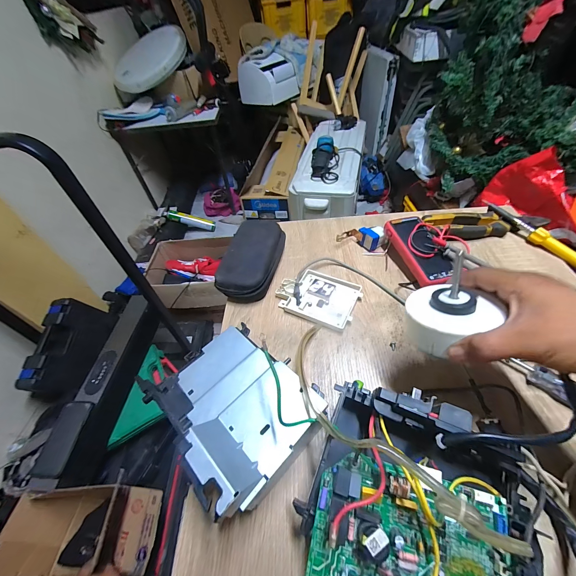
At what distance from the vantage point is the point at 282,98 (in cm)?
162.8

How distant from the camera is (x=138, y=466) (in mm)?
790

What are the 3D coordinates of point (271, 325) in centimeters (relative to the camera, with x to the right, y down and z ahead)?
(-2.7, 6.2, 43.9)

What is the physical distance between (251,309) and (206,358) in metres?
0.122

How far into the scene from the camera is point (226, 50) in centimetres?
167.8

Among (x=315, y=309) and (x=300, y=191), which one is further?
(x=300, y=191)

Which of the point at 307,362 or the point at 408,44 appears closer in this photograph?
the point at 307,362

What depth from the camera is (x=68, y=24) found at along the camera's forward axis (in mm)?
1126

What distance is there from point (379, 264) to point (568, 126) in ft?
2.981

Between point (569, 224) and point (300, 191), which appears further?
point (300, 191)

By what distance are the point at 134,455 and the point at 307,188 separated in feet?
3.558

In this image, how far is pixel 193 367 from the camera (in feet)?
1.196

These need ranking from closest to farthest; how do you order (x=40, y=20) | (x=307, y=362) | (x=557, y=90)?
(x=307, y=362) → (x=557, y=90) → (x=40, y=20)

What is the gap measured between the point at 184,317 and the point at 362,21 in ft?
6.735

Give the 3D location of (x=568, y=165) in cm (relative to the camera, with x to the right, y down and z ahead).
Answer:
(91.7, -40.2, 86.5)

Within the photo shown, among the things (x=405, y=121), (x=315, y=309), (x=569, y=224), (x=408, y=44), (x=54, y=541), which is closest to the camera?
(x=315, y=309)

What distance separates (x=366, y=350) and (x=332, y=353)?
0.052 meters

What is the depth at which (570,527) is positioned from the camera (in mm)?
246

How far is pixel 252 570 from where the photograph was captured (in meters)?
0.259

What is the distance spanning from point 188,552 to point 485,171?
1.259 m

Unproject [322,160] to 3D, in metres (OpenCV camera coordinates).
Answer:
(0.135, -0.494, 1.026)

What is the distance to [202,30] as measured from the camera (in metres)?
1.346

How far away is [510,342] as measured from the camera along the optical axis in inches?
8.47
